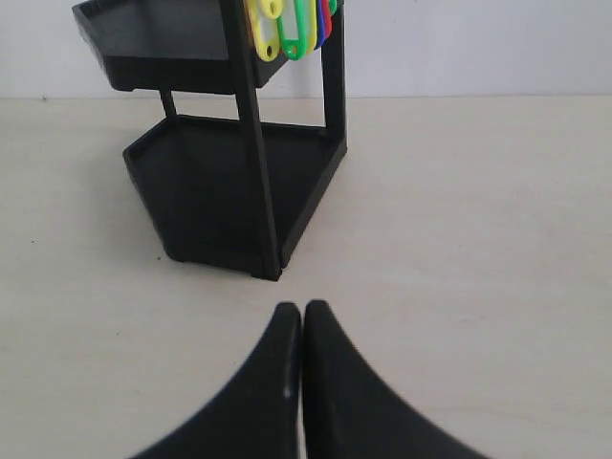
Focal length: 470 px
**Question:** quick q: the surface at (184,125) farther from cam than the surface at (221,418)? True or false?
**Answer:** true

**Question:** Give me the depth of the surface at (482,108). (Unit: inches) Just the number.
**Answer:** 24.2

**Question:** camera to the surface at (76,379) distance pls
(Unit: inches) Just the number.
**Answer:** 12.8

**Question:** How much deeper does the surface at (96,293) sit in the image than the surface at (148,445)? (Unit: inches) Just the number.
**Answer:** 4.3

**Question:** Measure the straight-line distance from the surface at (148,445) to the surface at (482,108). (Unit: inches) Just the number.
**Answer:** 21.1

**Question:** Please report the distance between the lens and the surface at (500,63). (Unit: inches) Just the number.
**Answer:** 24.0

